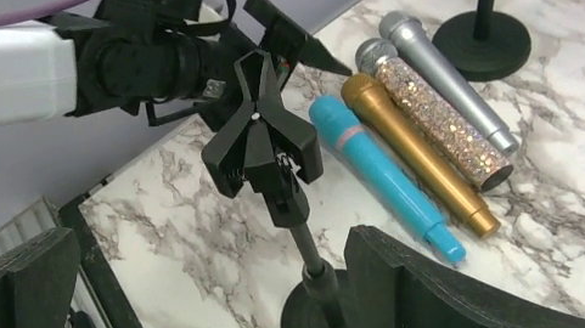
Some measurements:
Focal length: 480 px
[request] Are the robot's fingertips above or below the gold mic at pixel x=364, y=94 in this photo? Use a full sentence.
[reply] The robot's fingertips appear below the gold mic at pixel x=364, y=94 in the photo.
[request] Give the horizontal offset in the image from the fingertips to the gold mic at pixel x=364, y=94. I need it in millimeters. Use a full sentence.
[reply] The arm's lateral step to align the jaws with the gold mic at pixel x=364, y=94 is 160mm right.
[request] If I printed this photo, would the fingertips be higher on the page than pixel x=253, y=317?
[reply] Yes.
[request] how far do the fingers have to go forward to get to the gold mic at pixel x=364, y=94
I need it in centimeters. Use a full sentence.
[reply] The gold mic at pixel x=364, y=94 lies ahead of the gripper tips, along the gripper axis, by 33.7cm.
